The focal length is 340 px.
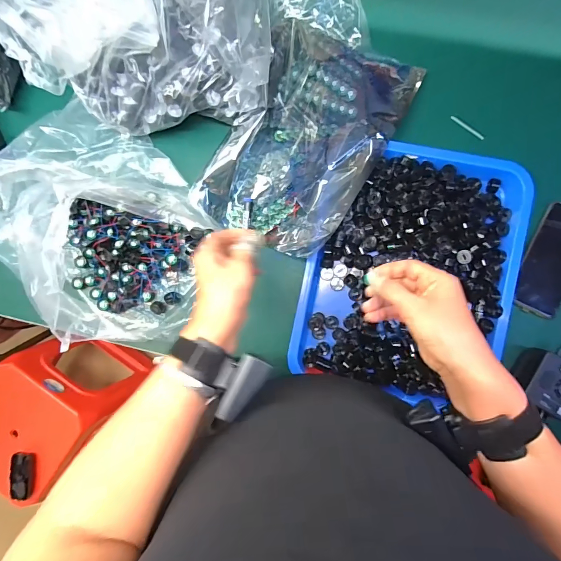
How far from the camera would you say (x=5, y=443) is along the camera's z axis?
85.5cm

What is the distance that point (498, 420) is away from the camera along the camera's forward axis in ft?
0.929

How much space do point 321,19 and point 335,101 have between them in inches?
6.22

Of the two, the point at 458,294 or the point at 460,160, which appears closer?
the point at 458,294

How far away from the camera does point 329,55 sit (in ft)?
1.628

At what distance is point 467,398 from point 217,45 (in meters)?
0.514

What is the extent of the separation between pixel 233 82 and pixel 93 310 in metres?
0.421

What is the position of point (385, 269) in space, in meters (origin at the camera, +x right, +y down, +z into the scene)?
(0.113, -0.012, 0.365)

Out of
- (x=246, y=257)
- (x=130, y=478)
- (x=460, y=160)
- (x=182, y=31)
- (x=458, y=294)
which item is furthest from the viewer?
(x=460, y=160)

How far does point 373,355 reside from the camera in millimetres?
511

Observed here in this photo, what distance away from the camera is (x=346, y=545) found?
168 millimetres

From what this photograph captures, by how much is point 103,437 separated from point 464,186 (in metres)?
0.551

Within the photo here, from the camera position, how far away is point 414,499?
0.264 m

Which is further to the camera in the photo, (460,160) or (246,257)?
(460,160)

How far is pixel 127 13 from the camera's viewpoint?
1.340 feet

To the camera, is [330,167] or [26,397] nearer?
[330,167]

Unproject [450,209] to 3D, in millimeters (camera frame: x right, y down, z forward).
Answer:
(244, -102, 486)

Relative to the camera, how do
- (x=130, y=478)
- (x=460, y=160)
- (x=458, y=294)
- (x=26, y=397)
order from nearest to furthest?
1. (x=130, y=478)
2. (x=458, y=294)
3. (x=460, y=160)
4. (x=26, y=397)

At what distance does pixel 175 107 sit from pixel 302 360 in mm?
421

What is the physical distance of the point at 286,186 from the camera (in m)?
0.539

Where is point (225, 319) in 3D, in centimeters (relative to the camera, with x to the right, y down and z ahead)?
(-5.4, 3.8, 33.1)

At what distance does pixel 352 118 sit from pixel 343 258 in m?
0.206

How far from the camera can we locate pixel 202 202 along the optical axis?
20.73 inches
